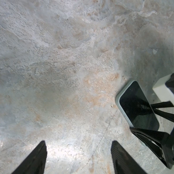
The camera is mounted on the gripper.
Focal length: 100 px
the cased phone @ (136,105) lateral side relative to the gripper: right
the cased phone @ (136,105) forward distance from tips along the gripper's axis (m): 0.125
